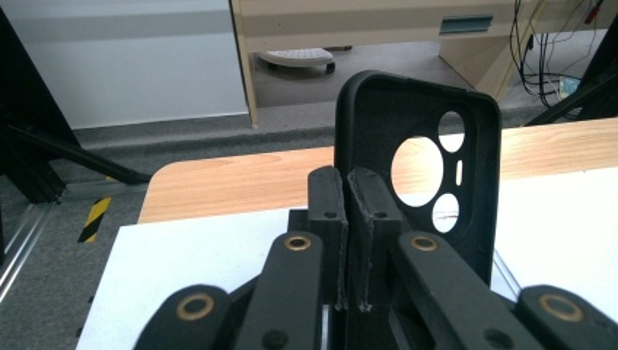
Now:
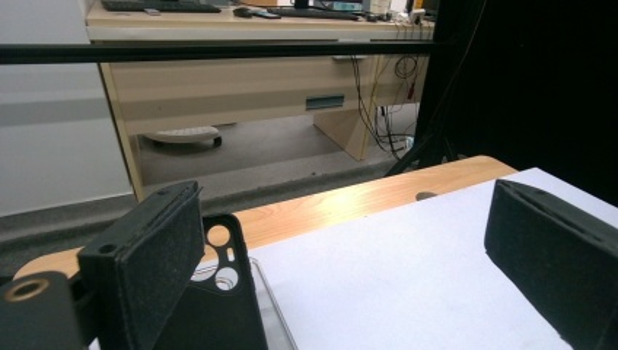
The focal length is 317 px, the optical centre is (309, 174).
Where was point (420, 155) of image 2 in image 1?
[587, 102]
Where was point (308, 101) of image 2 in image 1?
[444, 22]
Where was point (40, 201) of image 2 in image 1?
[172, 113]
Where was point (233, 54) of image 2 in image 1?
out of view
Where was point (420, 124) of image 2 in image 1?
[598, 60]
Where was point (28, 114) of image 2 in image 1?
[164, 26]
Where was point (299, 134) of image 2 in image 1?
[421, 66]
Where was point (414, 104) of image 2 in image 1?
[593, 31]
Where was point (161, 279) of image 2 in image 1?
on the gripper
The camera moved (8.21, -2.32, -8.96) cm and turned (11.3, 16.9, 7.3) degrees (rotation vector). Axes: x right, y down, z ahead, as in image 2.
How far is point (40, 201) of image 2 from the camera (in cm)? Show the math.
Same point in image 1: (172, 113)
Lens distortion: small
Corrected for the turn = (172, 113) rotated by (-11.3, -16.9, -7.3) degrees = (40, 199)
Shift in y = 199 − 201 = -2 px, too small to triangulate
Depth by eye ≈ 120.4 cm
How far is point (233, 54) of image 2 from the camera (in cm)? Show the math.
Same point in image 1: out of view, so can't triangulate
Depth by eye ≈ 95.8 cm
